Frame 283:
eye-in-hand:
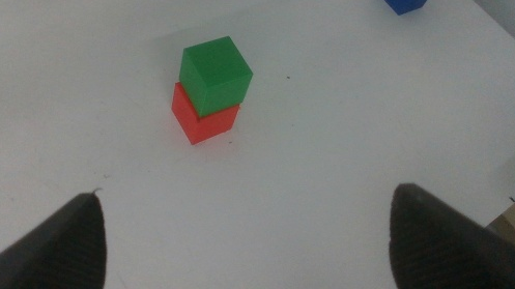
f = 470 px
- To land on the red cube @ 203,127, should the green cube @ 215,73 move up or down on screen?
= down
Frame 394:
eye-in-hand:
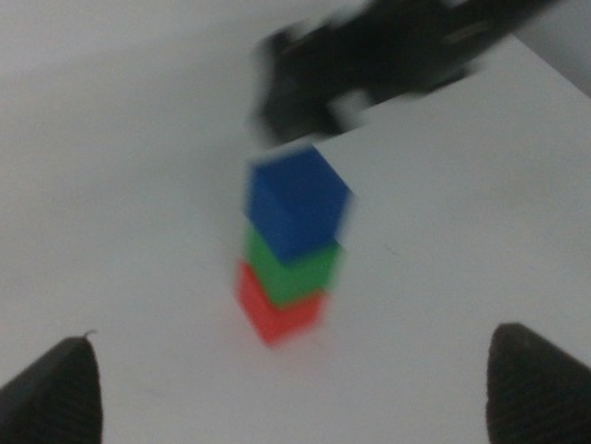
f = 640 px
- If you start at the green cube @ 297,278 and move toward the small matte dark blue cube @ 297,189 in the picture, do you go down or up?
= up
